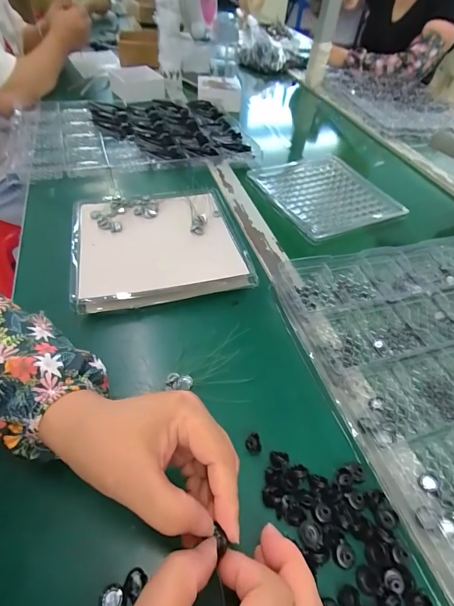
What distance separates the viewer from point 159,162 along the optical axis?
60.5 centimetres

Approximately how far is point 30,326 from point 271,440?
8.86 inches

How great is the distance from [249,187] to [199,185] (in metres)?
0.115

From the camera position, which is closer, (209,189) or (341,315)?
(341,315)

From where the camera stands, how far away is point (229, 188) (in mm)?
565

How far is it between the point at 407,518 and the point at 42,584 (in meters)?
0.268

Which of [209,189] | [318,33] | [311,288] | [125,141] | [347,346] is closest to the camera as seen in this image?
[347,346]

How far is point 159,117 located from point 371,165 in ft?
1.813

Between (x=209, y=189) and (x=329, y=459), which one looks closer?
(x=329, y=459)

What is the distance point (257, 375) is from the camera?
13.08 inches

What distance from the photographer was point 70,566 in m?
0.232

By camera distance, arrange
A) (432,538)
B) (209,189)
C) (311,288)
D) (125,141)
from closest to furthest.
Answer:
(432,538) < (311,288) < (209,189) < (125,141)

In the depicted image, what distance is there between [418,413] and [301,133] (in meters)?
1.146

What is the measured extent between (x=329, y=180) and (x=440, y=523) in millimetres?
569

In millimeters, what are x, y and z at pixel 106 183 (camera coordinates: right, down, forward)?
(-204, -202, 555)

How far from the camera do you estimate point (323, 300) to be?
0.380m

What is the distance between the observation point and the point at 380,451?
0.280m

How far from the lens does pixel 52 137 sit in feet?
2.074

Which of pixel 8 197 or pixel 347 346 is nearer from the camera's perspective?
pixel 347 346

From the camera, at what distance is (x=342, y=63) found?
49.65 inches

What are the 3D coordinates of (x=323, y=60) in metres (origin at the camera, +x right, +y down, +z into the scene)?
(0.333, -0.836, 1.131)

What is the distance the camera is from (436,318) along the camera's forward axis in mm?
394

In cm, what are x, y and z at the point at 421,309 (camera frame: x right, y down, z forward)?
(23.4, 0.8, 39.5)
